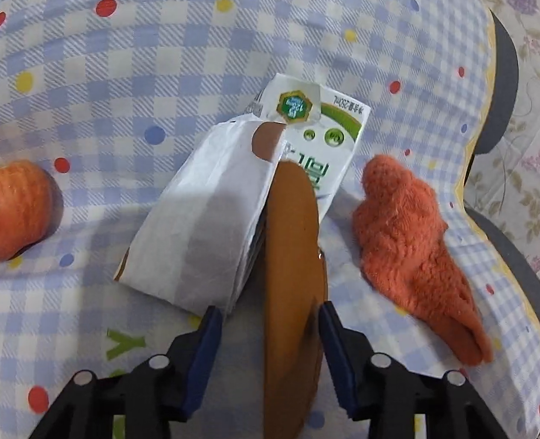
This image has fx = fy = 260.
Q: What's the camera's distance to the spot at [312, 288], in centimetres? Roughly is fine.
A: 12 centimetres
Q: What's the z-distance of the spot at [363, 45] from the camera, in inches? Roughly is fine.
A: 7 inches
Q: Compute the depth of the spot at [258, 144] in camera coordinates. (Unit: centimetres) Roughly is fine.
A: 15 centimetres
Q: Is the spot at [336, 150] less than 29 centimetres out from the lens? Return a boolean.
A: true
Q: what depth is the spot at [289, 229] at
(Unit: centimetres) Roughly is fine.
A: 12 centimetres
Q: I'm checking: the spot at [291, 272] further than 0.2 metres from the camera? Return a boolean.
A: false
